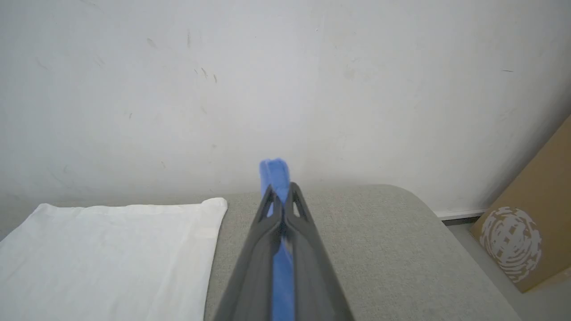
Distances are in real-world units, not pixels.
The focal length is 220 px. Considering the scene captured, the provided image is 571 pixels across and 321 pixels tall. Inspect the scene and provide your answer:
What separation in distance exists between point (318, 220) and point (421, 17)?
15.86 inches

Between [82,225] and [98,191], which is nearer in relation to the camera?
[82,225]

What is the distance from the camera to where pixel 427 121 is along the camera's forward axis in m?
0.52

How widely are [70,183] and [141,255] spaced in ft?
1.27

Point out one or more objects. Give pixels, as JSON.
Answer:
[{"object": "brown cardboard box", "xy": [530, 222]}]

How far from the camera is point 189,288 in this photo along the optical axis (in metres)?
0.27

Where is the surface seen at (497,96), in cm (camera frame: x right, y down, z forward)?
(50.1, -14.8, 49.7)

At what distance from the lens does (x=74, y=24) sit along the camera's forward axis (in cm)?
32.5

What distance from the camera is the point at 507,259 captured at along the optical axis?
66.4 centimetres

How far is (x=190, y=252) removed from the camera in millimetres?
315

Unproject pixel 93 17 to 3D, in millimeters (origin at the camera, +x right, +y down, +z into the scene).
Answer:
(-294, -220, 324)

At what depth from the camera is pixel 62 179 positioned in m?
0.51

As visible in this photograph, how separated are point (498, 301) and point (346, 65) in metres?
0.43

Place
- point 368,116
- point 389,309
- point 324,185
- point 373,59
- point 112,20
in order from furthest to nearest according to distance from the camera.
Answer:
point 324,185, point 368,116, point 373,59, point 112,20, point 389,309

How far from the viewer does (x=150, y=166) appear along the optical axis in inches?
20.12

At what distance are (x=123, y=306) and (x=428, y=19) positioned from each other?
0.63 meters

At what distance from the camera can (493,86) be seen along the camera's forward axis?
1.574ft

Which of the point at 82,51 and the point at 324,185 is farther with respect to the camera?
the point at 324,185
